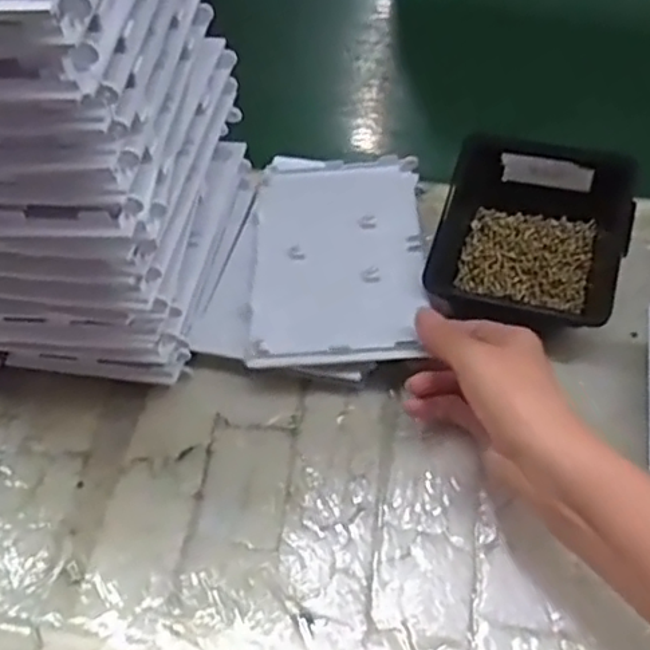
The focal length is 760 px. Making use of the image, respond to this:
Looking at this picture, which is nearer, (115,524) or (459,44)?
(115,524)

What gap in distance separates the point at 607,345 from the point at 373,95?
617mm

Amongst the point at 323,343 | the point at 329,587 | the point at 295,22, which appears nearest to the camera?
the point at 329,587

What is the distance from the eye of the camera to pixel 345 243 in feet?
1.813

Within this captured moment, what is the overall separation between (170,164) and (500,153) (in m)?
0.256

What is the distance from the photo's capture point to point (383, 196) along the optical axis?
1.903 feet

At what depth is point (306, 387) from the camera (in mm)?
516

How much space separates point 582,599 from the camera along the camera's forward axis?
1.348 ft

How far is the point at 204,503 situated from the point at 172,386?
88mm

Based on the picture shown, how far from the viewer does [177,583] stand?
0.433m

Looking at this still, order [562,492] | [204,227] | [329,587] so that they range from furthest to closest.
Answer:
1. [204,227]
2. [329,587]
3. [562,492]

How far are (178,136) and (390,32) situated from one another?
617 millimetres

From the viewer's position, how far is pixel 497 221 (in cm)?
58.1

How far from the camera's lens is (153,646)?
41.0 cm

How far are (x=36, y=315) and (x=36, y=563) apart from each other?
14.7 cm

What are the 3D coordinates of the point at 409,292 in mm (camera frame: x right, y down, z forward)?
(57, -21, 513)

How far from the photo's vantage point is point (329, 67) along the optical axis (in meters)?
1.010

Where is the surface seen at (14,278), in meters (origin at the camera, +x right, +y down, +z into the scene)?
(-0.174, -0.026, 0.425)

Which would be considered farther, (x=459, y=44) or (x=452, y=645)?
(x=459, y=44)

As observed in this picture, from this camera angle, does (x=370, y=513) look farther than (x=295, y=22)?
No

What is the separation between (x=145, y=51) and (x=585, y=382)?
1.107 feet

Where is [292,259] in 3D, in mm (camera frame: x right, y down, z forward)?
(-23, -47, 547)

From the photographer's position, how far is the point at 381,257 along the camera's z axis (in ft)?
1.772
